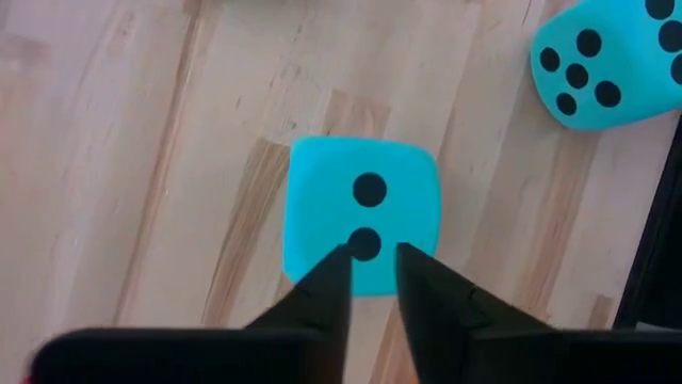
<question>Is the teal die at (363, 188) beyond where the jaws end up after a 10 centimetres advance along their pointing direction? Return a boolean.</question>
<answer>False</answer>
